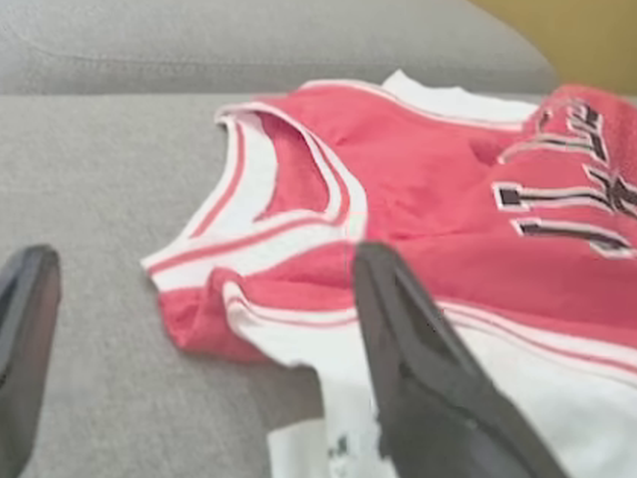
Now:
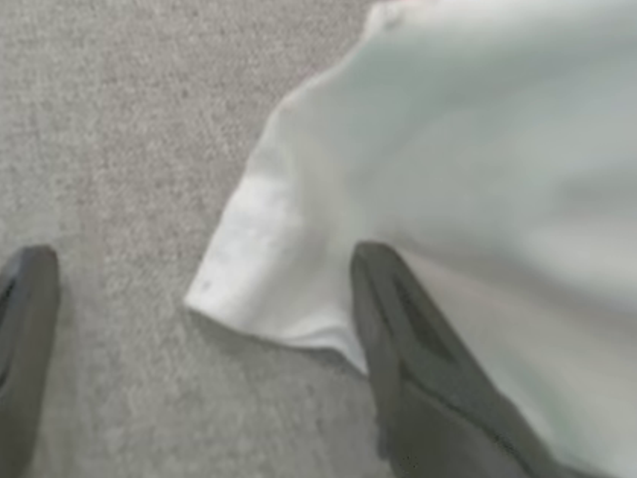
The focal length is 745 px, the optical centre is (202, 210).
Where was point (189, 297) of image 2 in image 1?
out of view
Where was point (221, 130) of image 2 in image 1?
out of view
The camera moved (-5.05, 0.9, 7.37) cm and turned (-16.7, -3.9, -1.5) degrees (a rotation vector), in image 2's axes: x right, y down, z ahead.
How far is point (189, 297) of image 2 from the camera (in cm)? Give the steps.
Same point in image 1: out of view, so can't triangulate
Depth by eye ≈ 10.3 cm
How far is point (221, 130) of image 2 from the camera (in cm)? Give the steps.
Same point in image 1: out of view, so can't triangulate
Depth by eye ≈ 12.4 cm
